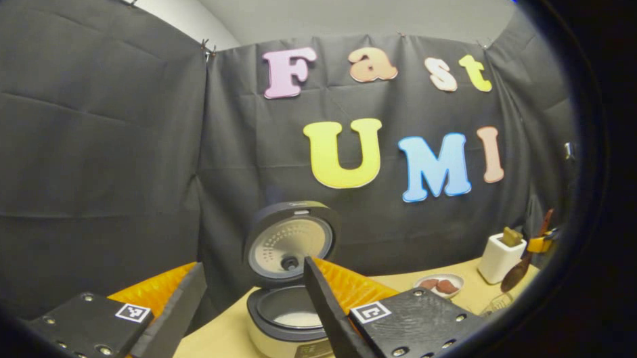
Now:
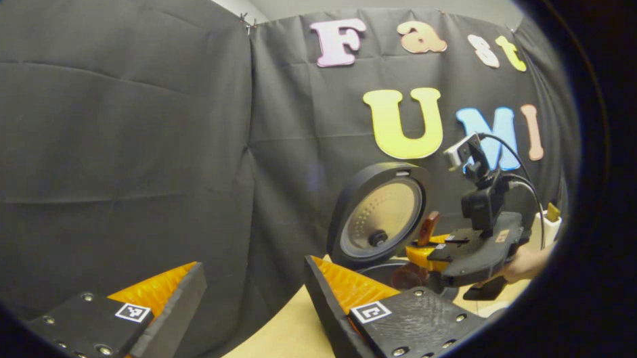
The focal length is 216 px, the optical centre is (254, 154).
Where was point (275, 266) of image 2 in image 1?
[222, 280]
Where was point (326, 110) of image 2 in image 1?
[267, 141]
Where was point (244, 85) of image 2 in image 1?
[195, 115]
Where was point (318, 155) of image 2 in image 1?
[257, 183]
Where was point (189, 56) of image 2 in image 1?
[145, 88]
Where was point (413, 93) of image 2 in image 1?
[354, 124]
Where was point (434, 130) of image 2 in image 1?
[372, 160]
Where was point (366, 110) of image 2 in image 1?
[305, 142]
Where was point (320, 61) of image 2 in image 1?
[267, 93]
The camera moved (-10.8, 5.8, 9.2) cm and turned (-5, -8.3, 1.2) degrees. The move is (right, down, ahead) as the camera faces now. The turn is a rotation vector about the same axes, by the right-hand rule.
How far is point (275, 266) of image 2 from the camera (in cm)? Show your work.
Match in image 1: (222, 280)
Lens distortion: too large to triangulate
Depth by eye ≈ 89.7 cm
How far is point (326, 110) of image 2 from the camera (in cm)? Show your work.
Match in image 1: (267, 141)
Lens distortion: too large to triangulate
Depth by eye ≈ 87.2 cm
